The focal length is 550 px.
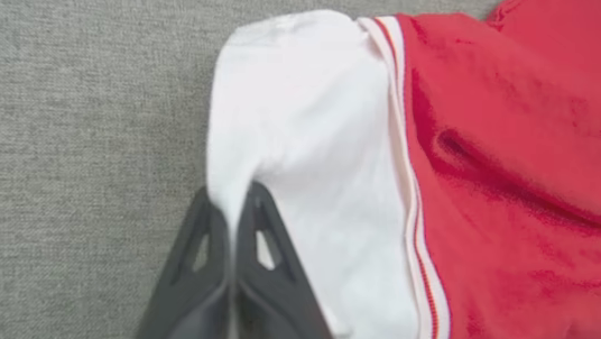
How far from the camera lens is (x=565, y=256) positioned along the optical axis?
24.4 cm

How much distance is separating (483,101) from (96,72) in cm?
15.8

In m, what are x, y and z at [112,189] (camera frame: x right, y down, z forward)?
(-0.057, 0.006, 0.162)

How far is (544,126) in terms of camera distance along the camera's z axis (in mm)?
257

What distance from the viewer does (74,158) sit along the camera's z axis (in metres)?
0.158

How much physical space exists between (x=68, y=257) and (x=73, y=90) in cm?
5.2

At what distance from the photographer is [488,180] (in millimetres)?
237

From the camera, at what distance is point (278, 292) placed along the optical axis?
0.082 meters

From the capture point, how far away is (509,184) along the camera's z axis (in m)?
0.241

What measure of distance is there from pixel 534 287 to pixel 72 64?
19.2 cm

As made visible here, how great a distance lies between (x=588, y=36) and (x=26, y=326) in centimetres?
29.5

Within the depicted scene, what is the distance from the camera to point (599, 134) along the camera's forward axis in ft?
0.893

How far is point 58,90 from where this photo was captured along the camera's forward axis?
162mm

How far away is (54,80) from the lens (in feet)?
0.530

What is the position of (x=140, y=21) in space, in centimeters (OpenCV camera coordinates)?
(-5.5, -5.1, 18.3)

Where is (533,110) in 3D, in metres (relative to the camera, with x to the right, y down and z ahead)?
(0.100, -0.026, 0.255)

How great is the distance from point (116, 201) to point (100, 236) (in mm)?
12

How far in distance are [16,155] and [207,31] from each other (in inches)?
3.20
